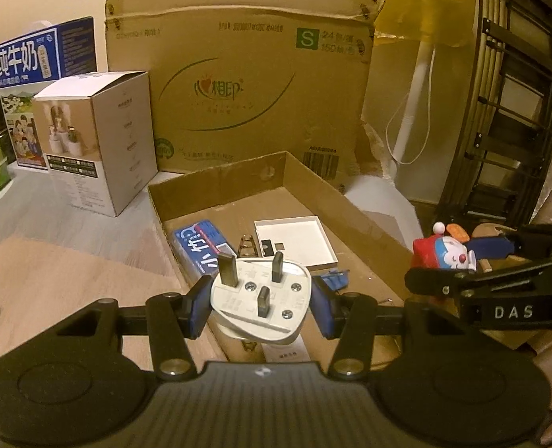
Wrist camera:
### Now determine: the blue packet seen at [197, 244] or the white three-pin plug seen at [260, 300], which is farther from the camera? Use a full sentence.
In terms of distance to the camera, between the blue packet seen at [197, 244] and the white three-pin plug seen at [260, 300] the larger belongs to the blue packet.

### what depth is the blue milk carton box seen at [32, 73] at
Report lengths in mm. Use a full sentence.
The camera is separated from the blue milk carton box seen at [32, 73] by 320 millimeters.

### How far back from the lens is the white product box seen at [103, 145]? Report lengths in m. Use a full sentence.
In camera coordinates, the white product box seen at [103, 145] has a depth of 0.317 meters.

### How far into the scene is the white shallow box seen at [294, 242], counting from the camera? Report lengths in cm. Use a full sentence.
The camera is separated from the white shallow box seen at [294, 242] by 37.4 centimeters.

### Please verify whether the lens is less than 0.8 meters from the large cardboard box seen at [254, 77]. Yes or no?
yes

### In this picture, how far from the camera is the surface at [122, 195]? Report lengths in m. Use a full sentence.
The camera sees the surface at [122, 195] at a depth of 0.386 meters.

